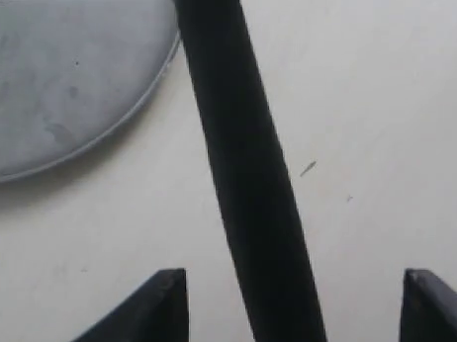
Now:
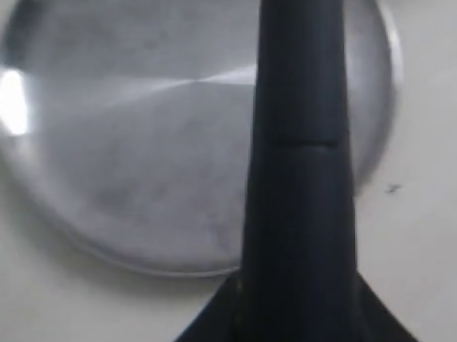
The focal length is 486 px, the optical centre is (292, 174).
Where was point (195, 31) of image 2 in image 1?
out of view
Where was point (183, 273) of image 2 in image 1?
[34, 171]
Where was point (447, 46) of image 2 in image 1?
out of view
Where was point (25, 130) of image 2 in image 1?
out of view
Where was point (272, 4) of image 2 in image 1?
moved
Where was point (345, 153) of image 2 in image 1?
moved
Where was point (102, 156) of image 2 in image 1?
out of view
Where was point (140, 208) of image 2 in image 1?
out of view
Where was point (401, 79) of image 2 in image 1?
out of view
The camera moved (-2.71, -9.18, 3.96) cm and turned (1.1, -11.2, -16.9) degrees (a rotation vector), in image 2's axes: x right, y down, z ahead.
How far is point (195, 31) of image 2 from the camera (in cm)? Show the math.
Same point in image 1: out of view, so can't triangulate
Depth ≈ 33.1 cm
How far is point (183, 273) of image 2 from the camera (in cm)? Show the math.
Same point in image 1: (34, 171)
Lens distortion: small
Without the rotation = (34, 171) rotated by (-1.1, 11.2, 16.9) degrees = (154, 124)
Disparity in y = 124 − 273 = -149 px
Pixels from centre = 124 − 174 = -50 px
Depth = (focal length × move down − pixels from centre × move ahead) ÷ disparity = (486 × (-9.18) − (-50) × 3.96) ÷ (-149) = (-4461.48 − (-198)) ÷ (-149) = -4263.48 ÷ (-149) = 28.6 cm
